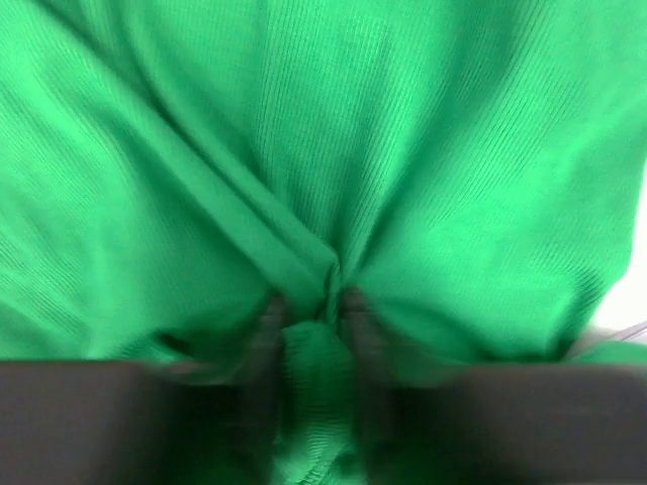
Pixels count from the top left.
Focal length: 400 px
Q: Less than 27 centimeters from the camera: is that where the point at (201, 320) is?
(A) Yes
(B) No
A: (A)
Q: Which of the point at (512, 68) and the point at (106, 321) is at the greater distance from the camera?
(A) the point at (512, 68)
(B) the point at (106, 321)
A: (B)
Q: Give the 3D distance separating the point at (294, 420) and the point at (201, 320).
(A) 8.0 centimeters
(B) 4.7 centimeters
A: (B)
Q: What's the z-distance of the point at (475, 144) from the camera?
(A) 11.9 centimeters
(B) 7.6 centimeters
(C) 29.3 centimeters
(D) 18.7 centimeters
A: (A)
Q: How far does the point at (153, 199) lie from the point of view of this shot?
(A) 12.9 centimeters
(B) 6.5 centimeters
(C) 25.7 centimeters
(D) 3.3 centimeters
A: (A)
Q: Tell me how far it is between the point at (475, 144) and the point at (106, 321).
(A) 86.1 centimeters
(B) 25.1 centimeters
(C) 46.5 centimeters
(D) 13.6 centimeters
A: (D)
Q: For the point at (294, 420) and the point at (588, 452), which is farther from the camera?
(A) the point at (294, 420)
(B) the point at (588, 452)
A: (A)
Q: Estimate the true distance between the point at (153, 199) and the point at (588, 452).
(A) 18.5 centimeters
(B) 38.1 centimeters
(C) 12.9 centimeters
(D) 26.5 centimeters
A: (C)
